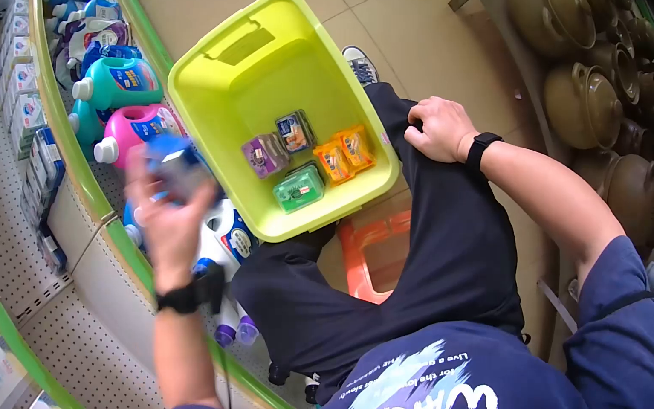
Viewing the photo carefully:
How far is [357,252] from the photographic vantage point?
727 millimetres

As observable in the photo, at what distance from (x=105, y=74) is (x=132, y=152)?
43.9 centimetres

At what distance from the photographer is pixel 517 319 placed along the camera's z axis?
0.31 m

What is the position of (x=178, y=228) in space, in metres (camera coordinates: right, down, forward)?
(-0.159, 0.025, 0.250)

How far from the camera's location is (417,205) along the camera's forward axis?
38.3 centimetres

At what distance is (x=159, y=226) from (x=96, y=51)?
0.68 m

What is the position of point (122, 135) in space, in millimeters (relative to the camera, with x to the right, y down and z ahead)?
(-453, -161, 441)

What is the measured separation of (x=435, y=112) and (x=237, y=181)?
55.3 cm

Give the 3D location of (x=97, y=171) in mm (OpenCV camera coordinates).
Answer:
(-532, -86, 433)

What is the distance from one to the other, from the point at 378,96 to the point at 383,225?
1.197 ft

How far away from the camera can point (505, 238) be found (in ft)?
0.98

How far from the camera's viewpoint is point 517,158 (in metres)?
0.24

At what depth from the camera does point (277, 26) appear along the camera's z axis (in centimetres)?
55.9

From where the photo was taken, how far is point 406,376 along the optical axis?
21.7cm

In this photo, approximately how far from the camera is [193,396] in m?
0.24

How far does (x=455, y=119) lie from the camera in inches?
12.46
